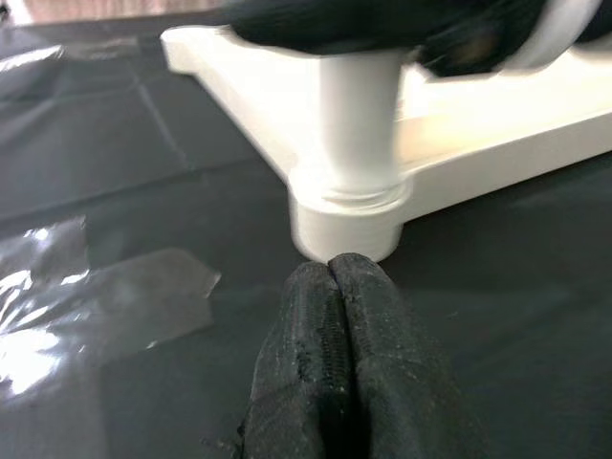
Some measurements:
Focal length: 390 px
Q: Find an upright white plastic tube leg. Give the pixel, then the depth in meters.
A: 356,123, 0.143 m
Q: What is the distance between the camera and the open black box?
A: not visible
